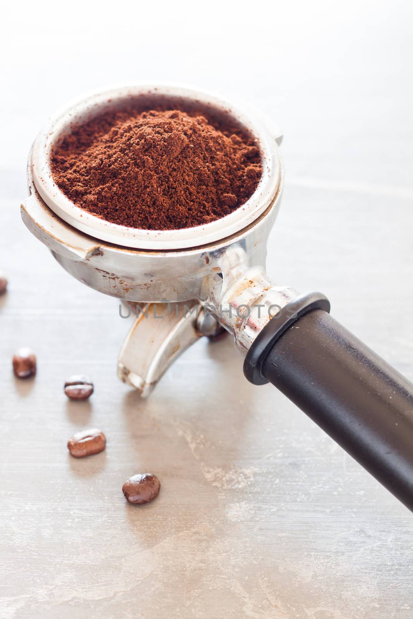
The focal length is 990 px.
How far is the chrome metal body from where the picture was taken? 25.1 centimeters.
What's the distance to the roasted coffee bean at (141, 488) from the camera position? 27.5 centimeters.
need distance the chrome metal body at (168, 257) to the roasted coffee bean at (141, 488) 6.8 centimeters.
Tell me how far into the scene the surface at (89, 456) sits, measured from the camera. 28.8 centimeters.
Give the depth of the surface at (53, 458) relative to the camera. 28.7 centimeters.
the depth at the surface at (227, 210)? 26.4 centimeters.
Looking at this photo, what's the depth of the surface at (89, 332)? 32.2 centimeters.
